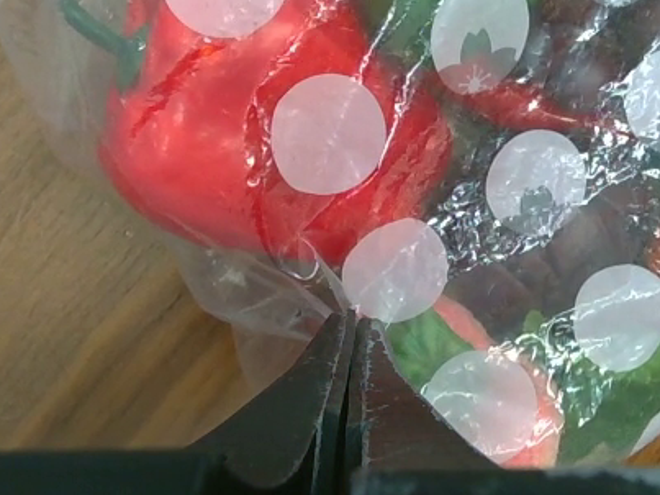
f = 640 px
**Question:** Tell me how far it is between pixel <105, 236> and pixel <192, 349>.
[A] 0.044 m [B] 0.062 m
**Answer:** [A]

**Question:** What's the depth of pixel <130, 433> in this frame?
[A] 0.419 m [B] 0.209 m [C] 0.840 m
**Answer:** [B]

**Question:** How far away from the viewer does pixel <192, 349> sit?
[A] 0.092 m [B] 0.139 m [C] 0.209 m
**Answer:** [C]

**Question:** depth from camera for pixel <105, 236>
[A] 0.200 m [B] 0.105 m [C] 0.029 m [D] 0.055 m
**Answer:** [A]

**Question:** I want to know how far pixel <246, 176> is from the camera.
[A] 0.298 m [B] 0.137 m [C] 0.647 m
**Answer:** [B]

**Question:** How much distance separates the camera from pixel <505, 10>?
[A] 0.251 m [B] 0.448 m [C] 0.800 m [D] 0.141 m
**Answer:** [D]

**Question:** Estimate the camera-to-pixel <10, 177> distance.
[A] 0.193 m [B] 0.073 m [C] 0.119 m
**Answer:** [A]

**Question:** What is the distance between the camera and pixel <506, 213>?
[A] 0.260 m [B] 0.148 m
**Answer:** [B]

